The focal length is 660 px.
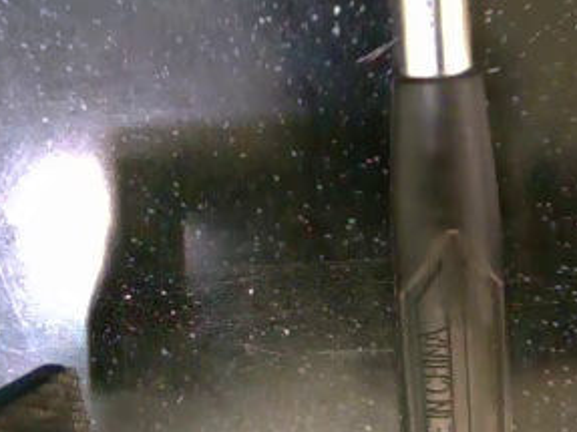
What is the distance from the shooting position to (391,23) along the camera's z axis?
90 mm

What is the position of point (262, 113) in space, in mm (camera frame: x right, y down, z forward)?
(-3, -15, 97)

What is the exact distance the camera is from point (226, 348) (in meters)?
0.107

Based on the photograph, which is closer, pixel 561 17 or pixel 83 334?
pixel 561 17

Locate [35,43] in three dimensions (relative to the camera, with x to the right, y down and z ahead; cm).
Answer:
(-3.5, -2.5, 9.8)

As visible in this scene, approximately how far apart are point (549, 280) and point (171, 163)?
0.197ft

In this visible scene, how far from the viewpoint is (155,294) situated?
0.348 ft

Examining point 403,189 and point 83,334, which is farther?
point 83,334

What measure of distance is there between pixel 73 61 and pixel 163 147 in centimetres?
1.7

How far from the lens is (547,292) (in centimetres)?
9.9

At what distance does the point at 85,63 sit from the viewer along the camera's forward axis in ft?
0.321

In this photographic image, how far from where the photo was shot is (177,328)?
10.7 cm

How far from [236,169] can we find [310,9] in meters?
0.026

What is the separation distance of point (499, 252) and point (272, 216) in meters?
0.034

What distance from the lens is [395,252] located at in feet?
0.300

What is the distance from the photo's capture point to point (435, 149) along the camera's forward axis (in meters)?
0.084

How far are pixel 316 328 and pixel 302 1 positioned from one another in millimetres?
50

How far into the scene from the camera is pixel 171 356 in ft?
0.356

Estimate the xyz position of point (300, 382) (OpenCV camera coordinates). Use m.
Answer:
(0.002, 0.026, 0.107)

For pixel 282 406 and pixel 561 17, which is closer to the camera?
pixel 561 17

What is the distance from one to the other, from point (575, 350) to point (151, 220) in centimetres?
6.9
